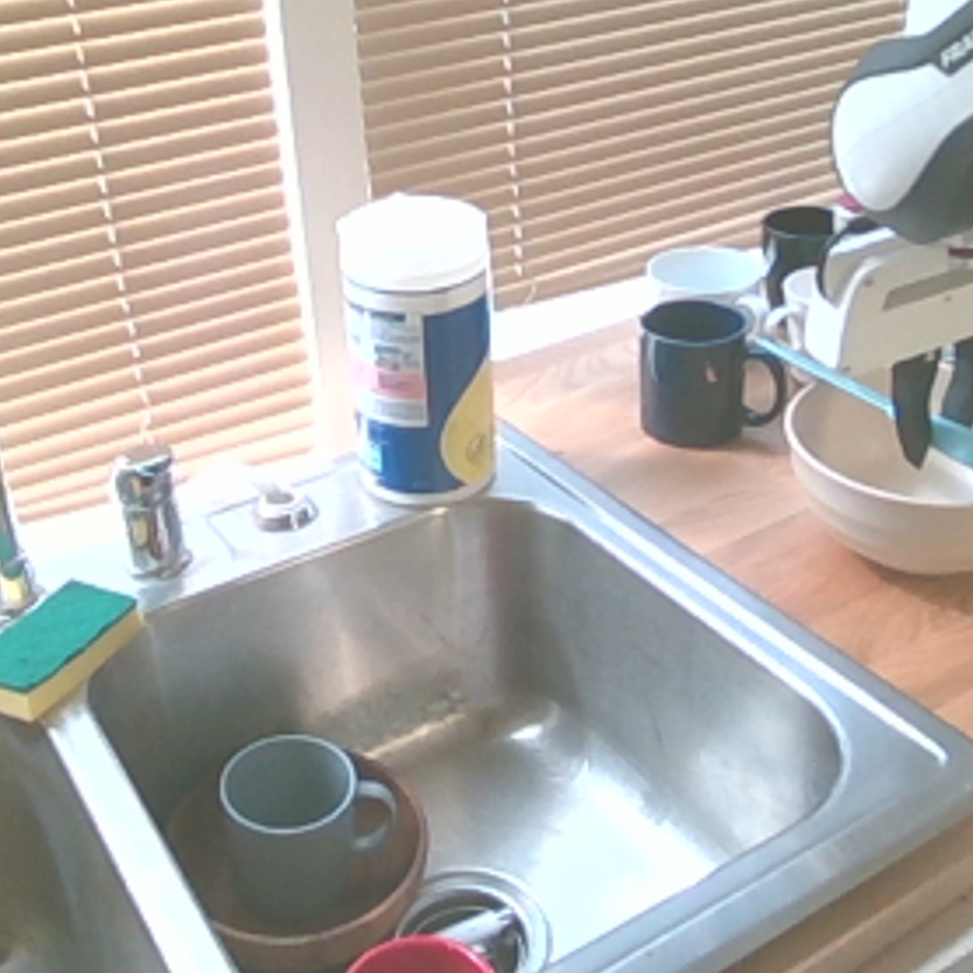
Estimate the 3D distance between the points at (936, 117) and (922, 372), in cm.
27.0
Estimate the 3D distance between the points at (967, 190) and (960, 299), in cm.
20.5
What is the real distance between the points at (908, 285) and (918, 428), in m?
0.114
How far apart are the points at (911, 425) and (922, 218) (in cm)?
26.2
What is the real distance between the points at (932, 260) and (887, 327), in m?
0.046
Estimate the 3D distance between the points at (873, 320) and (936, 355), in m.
0.072
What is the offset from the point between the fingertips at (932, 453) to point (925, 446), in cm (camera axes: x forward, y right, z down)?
-2.4, -1.3, -0.7
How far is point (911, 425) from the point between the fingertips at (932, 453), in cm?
4.2
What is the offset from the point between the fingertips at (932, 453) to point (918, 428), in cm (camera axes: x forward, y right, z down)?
-3.4, -2.0, -1.9
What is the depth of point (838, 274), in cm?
78.2
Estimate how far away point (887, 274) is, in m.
0.782
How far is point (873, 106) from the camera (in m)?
0.644
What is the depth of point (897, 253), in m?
0.782
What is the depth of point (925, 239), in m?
0.655
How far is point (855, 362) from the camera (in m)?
0.802
